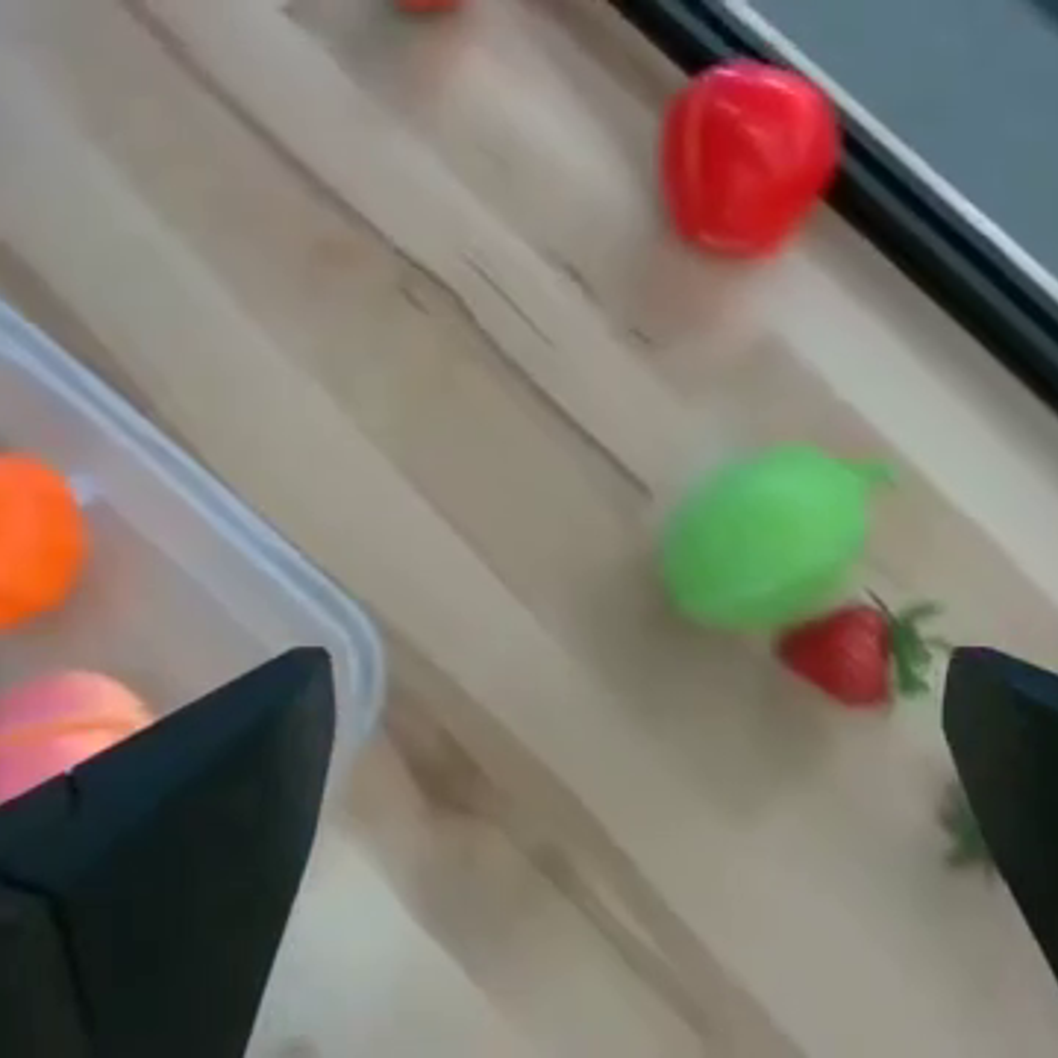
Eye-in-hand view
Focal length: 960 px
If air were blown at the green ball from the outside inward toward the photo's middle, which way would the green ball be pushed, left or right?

Left

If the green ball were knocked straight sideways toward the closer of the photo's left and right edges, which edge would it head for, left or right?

Right

